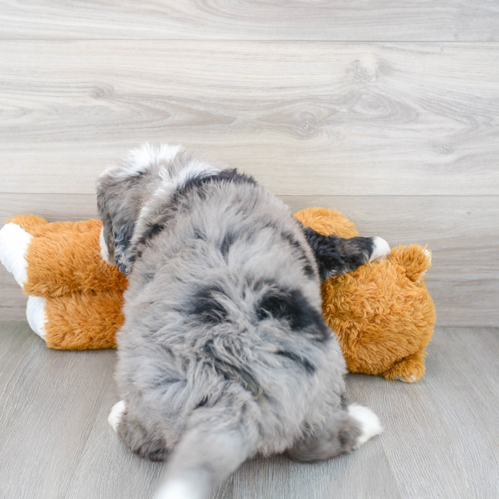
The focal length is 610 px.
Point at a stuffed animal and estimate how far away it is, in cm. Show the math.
Pixel: (97, 290)
Opposite edges: (5, 266), (435, 318)
Size in pixels = √((435 − 5)² + (318 − 266)²) = 433 px
Physical size ≈ 40.0 cm
Depth = focal length × physical size ÷ size in pixels = 610 × 40.0 ÷ 433 = 56.4 cm
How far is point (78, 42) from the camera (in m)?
0.576
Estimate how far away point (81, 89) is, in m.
0.587
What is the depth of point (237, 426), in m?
0.366
